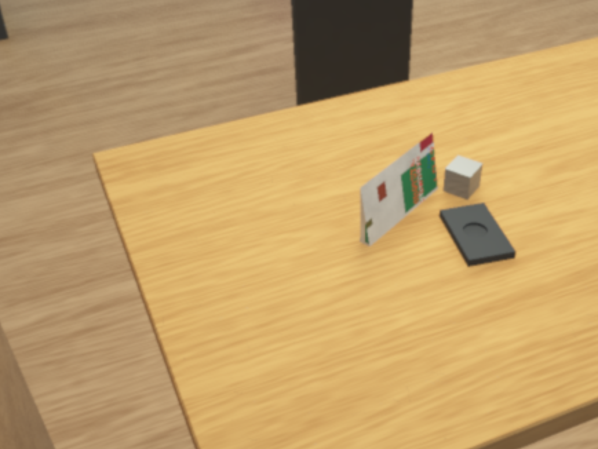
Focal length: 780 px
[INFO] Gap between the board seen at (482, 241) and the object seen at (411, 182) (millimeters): 29 mm
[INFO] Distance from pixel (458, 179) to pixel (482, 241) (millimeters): 92 mm
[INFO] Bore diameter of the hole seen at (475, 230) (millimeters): 25 mm
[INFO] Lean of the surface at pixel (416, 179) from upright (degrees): 10 deg
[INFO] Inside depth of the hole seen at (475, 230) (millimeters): 3 mm
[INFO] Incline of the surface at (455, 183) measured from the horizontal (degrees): 90 deg
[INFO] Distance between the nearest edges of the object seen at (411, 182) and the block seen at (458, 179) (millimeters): 7 mm
